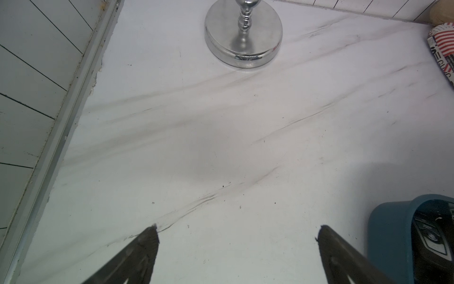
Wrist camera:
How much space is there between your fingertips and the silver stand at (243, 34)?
~11.6 inches
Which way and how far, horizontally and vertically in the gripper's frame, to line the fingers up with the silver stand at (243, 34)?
0.8 inches to the right, 4.7 inches up
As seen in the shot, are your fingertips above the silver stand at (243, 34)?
no
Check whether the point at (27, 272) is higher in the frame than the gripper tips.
no
